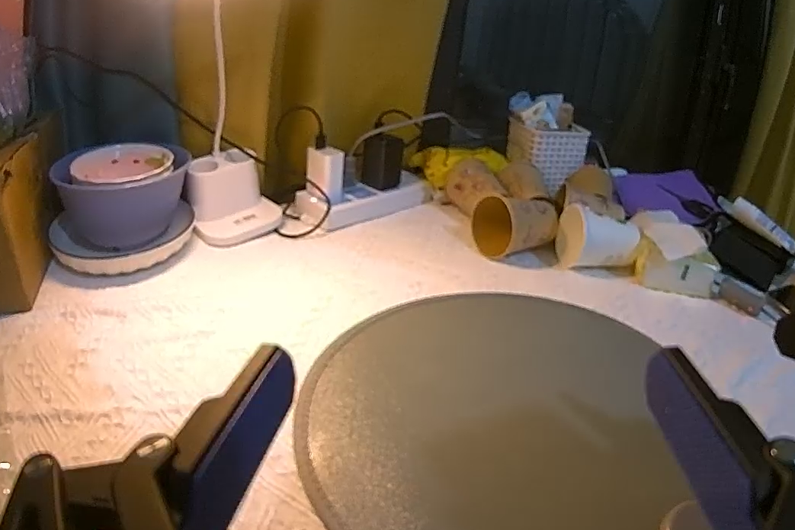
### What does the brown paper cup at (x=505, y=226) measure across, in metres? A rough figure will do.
0.06 metres or so.

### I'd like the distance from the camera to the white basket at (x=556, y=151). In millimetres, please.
About 665 millimetres from the camera.

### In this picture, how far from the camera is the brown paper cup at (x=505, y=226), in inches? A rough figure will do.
About 21 inches.

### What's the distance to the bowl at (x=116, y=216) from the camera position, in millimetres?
Approximately 351 millimetres.

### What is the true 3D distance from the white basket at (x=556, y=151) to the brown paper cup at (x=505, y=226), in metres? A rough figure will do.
About 0.18 metres apart.

